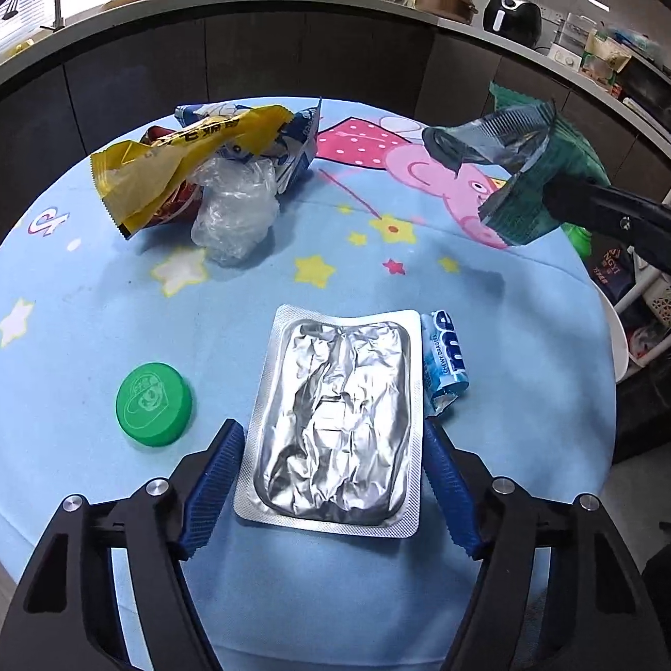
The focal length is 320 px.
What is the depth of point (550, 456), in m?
0.136
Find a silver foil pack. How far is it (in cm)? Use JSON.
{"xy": [331, 460], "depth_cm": 10.7}
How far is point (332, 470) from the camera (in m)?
0.105
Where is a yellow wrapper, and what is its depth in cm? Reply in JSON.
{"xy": [133, 175], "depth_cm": 12.0}
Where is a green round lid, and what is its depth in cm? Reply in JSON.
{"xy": [154, 401], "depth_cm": 12.5}
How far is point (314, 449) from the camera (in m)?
0.109
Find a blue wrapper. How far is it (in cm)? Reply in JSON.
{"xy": [443, 373], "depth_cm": 12.7}
